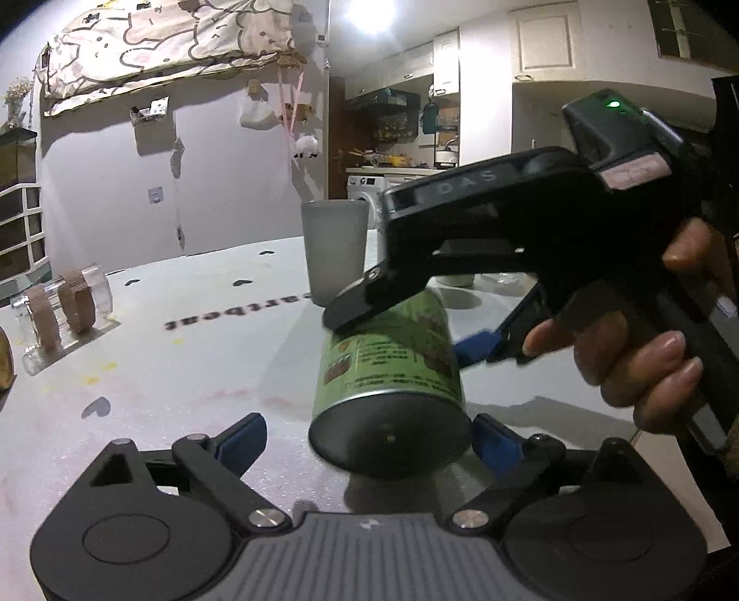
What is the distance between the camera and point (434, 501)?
6.34 inches

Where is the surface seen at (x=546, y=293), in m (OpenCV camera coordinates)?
(0.074, -0.018, 0.129)

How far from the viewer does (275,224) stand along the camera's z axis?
125.7 centimetres

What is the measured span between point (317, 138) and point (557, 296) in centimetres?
131.4

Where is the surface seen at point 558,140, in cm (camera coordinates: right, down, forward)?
(122.6, -127.0, 171.4)

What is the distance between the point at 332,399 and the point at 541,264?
0.10m

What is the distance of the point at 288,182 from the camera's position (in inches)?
47.55

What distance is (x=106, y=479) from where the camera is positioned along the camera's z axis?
0.223 feet

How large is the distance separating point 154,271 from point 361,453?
0.58 m

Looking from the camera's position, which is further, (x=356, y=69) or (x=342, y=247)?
(x=356, y=69)

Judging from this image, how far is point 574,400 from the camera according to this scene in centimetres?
23.3

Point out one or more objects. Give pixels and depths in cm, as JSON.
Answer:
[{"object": "white table", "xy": [194, 370], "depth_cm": 26.3}, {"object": "grey cup", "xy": [335, 252], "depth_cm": 35.3}, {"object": "green cup", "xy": [393, 365], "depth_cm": 12.2}]

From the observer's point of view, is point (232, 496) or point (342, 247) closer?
point (232, 496)

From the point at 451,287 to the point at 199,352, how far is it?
1.045 feet

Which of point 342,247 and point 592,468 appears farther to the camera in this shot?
point 342,247

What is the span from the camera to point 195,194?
105.9 centimetres

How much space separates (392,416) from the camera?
0.378 feet

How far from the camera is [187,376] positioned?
0.835ft
